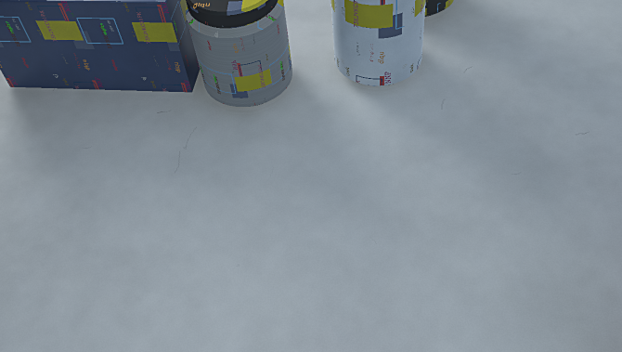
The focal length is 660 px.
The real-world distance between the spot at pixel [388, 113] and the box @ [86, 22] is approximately 24.8 cm.
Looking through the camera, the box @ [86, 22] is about 51.8 cm away.
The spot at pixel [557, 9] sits 59.9 cm from the camera.
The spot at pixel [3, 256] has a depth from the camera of 47.1 cm.
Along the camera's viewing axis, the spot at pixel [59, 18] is 51.8 cm out.
